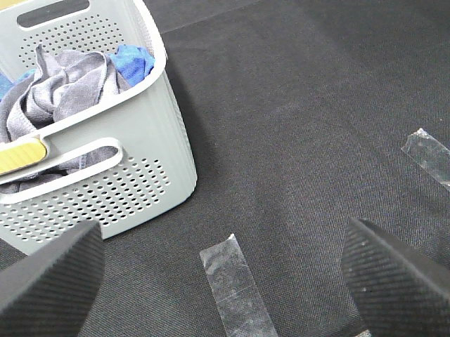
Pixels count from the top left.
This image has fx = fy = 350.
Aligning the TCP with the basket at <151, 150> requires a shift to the left.
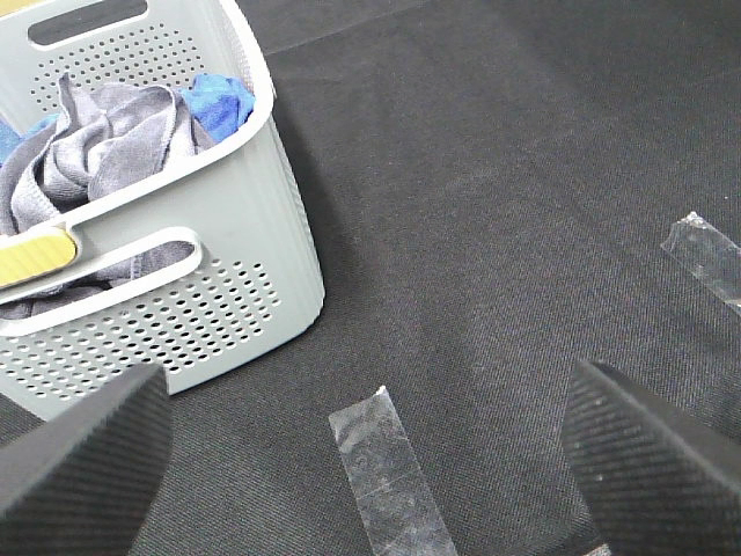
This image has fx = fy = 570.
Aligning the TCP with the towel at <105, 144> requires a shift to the left.
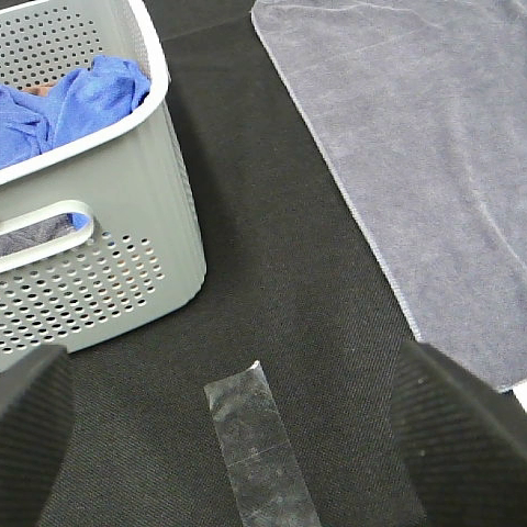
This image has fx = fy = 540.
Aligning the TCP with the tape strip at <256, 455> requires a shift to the right.
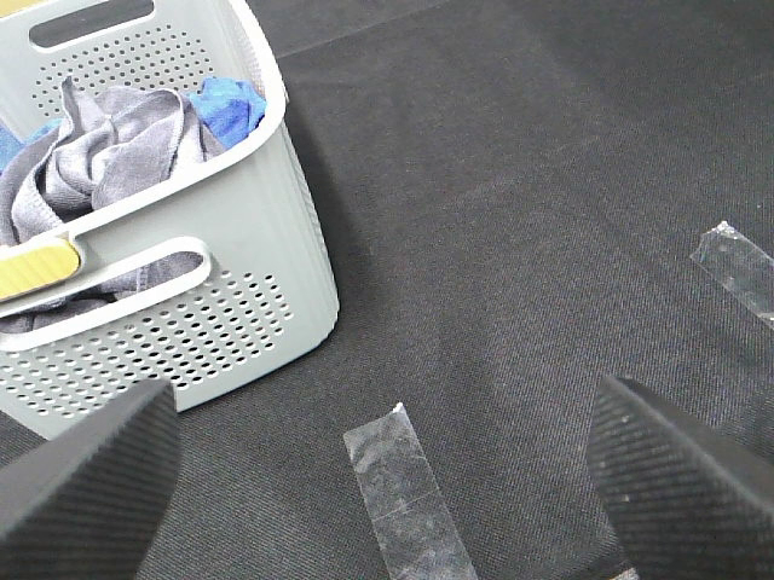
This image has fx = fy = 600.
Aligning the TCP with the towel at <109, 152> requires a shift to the left.
